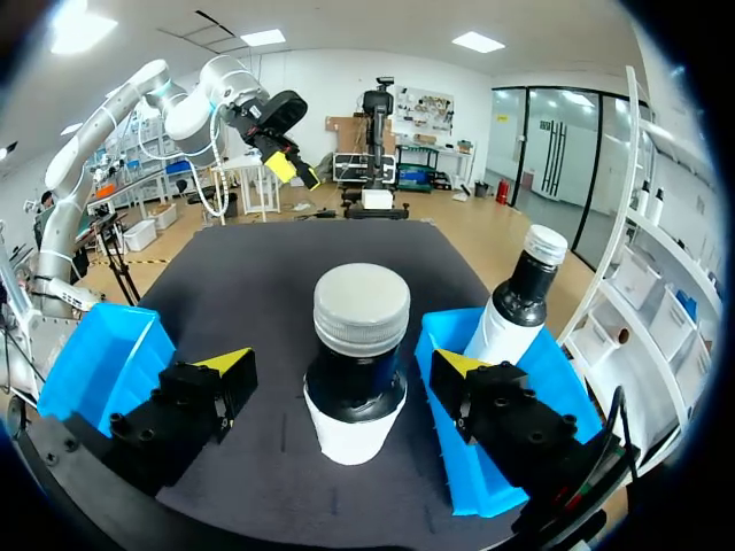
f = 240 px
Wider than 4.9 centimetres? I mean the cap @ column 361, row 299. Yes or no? No
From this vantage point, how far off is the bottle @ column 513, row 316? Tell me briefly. Around 17.4 centimetres.
